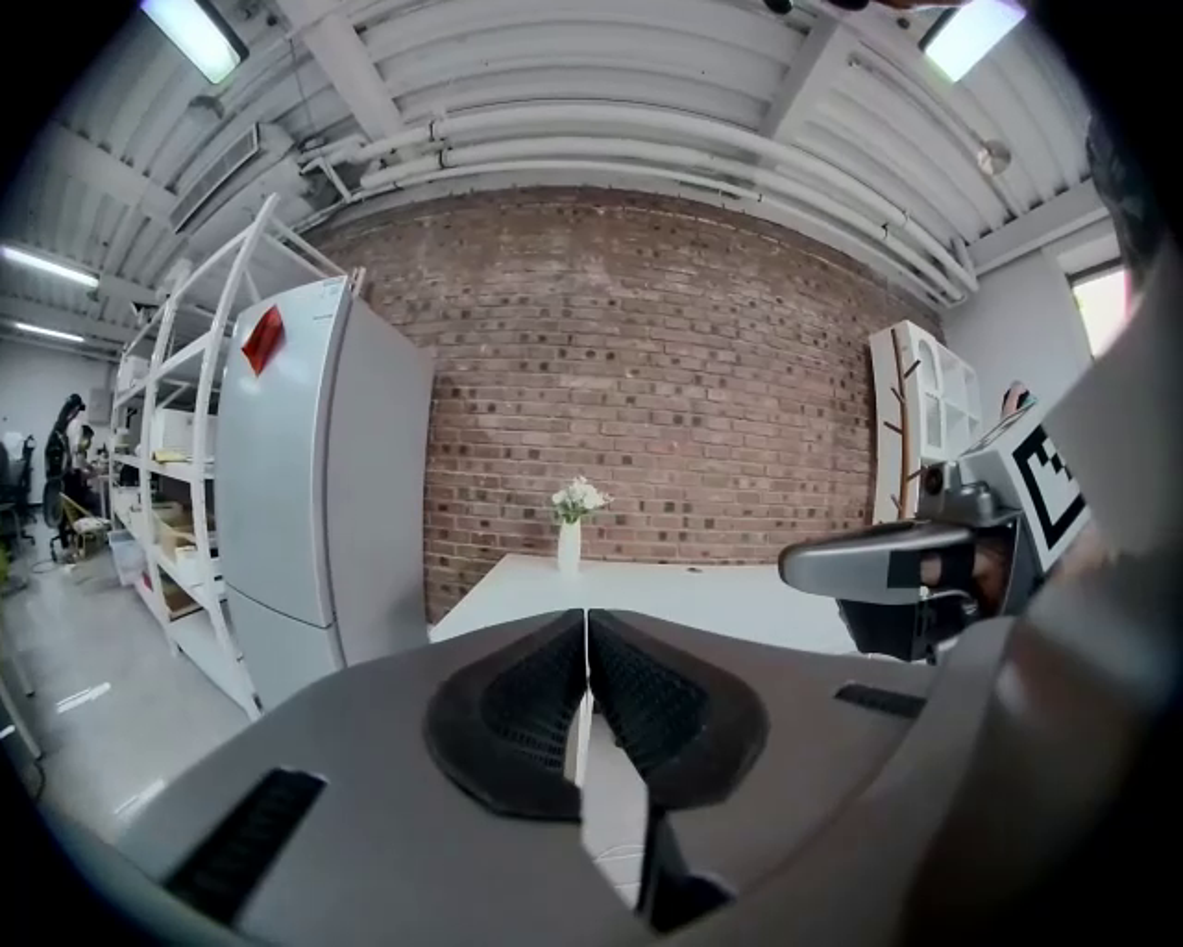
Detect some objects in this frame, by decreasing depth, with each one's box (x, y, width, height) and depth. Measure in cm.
- white vase: [556, 522, 26, 53], 91.6 cm
- white flower bouquet: [551, 475, 61, 48], 85.7 cm

